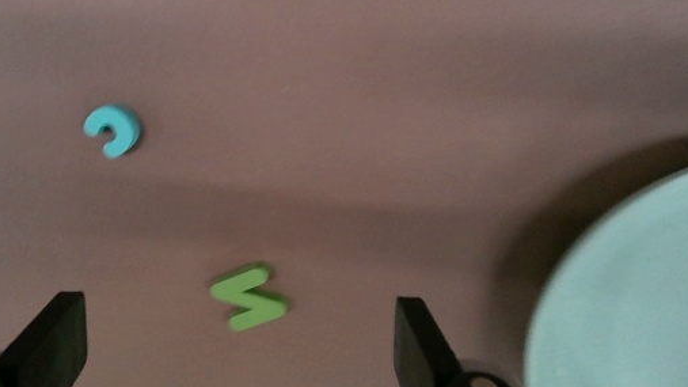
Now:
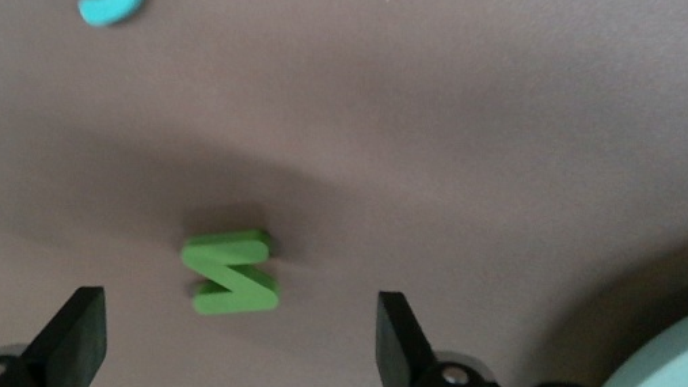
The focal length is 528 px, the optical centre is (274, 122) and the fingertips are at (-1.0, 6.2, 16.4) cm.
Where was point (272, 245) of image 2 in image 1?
[270, 270]
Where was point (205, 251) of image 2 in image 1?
[225, 285]
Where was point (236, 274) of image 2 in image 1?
[251, 296]
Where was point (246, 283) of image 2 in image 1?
[260, 301]
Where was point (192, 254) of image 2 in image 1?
[216, 290]
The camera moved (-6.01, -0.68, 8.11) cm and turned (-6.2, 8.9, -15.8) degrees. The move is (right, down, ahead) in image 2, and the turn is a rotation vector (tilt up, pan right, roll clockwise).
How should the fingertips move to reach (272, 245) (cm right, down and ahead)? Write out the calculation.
In image 1: (270, 270)
Lens distortion: small
With the camera's turn undone = (270, 270) rotated by (6.2, -8.9, 15.8) degrees = (157, 195)
Shift in x = 157 - 272 = -115 px
Pixels from centre = 157 - 274 = -117 px
Depth = (focal length · move right - pixels from centre · move ahead) / shift = (528 · (-6.01) - (-117) · 8.11) / (-115) = (-3173.28 - (-948.87)) / (-115) = -2224.41 / (-115) = 19.3 cm
Right of the camera = (x - centre x) · depth / focal length = (272 - 274) · 19.3 / 528 = -0.1 cm
Down from the camera = (y - centre y) · depth / focal length = (245 - 122) · 19.3 / 528 = 4.5 cm
Offset = (right, down, depth) - fingertips = (-0.1, 4.5, 19.3) - (-1.0, 6.2, 16.4) = (0.9, -1.7, 2.9) cm
Between the fingers? no
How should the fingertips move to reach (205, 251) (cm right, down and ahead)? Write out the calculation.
In image 1: (225, 285)
Lens distortion: small
With the camera's turn undone = (225, 285) rotated by (6.2, -8.9, 15.8) degrees = (108, 198)
Shift in x = 108 - 205 = -97 px
Pixels from centre = 108 - 274 = -166 px
Depth = (focal length · move right - pixels from centre · move ahead) / shift = (528 · (-6.01) - (-166) · 8.11) / (-97) = (-3173.28 - (-1346.26)) / (-97) = -1827.02 / (-97) = 18.8 cm
Right of the camera = (x - centre x) · depth / focal length = (205 - 274) · 18.8 / 528 = -2.5 cm
Down from the camera = (y - centre y) · depth / focal length = (251 - 122) · 18.8 / 528 = 4.6 cm
Offset = (right, down, depth) - fingertips = (-2.5, 4.6, 18.8) - (-1.0, 6.2, 16.4) = (-1.5, -1.6, 2.4) cm
Between the fingers? no
